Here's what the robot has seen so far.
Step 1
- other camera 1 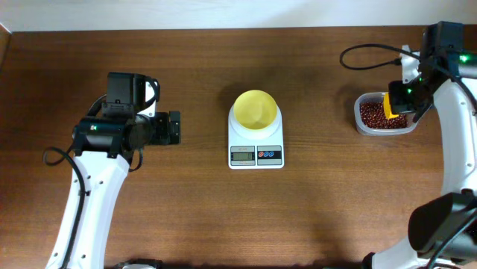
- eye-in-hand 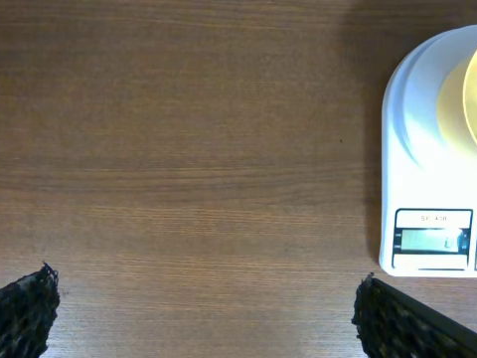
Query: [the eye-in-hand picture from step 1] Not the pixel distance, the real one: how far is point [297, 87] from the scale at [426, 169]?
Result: It's about 13.5 centimeters.
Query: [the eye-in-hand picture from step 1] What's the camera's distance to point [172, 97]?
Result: It's roughly 30.7 centimeters from the lens.
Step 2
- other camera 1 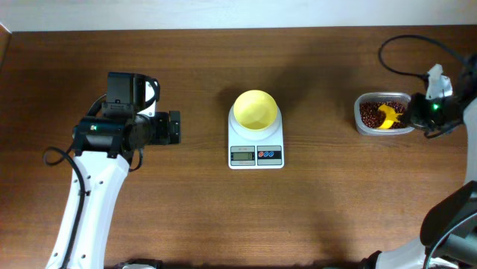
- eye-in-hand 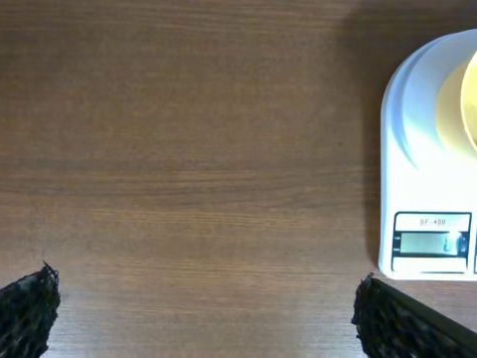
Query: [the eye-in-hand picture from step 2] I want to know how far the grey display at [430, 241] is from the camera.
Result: 30.0 centimeters, roughly.
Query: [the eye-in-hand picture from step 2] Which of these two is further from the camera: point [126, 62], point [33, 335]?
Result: Point [126, 62] is further away.
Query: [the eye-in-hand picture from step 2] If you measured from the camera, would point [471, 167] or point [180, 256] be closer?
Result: The closer one is point [471, 167].
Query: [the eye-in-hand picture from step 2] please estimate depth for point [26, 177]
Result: That's 29.5 centimeters.
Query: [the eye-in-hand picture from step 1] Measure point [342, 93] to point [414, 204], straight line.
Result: Best guess: 12.0 centimeters.
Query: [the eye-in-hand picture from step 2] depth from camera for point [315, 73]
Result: The camera is 32.0 centimeters from point [315, 73].
